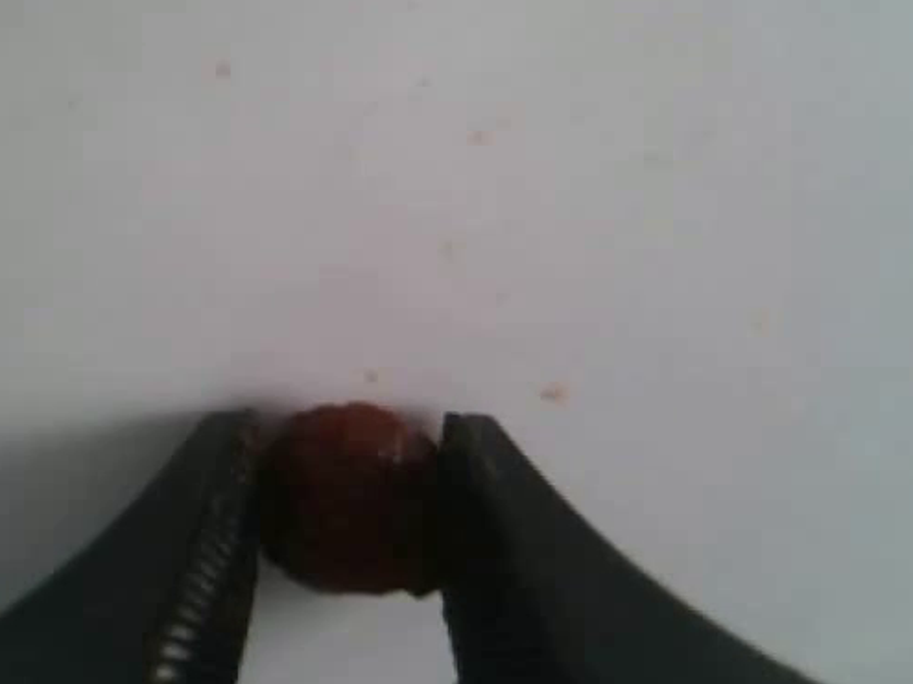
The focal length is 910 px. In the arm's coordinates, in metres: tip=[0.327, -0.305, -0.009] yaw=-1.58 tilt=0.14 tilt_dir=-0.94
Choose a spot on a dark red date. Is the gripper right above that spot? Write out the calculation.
Dark red date: pixel (343, 495)
Spot straight below the gripper: (358, 479)
Offset right in the picture ≈ -0.004 m
Offset up in the picture ≈ 0.006 m
Picture right, in the arm's axes = (cos(yaw), sin(yaw)) = (cos(-1.58), sin(-1.58)) = (-0.009, -1.000)
Picture up, in the arm's axes = (-sin(yaw), cos(yaw)) = (1.000, -0.009)
Move = offset right × picture right + offset up × picture up = -0.004 × (-0.009, -1.000) + 0.006 × (1.000, -0.009) = (0.006, 0.004) m
Target = tip + move = (0.327, -0.305) + (0.006, 0.004) = (0.333, -0.301) m
Distance to move = √(0.006² + 0.004²) = 0.007 m
Lined up (within 0.02 m)? 0.007 < 0.02, so yes
